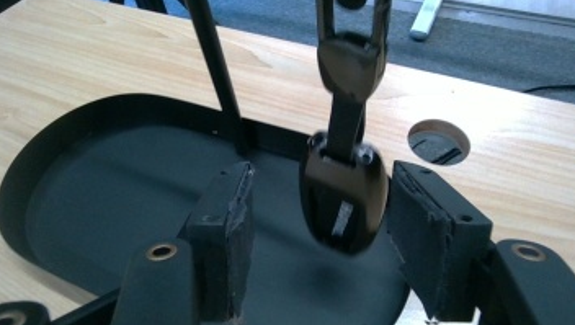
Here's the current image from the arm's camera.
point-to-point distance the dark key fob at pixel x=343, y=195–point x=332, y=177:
1 centimetre.
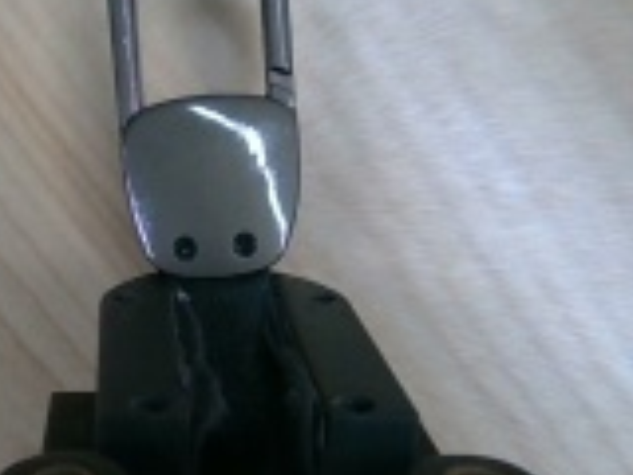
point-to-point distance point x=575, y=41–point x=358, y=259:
4 centimetres.
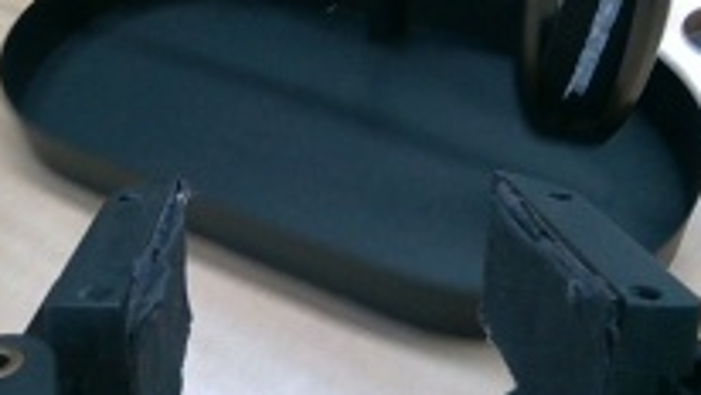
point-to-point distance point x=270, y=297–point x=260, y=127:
9 centimetres.
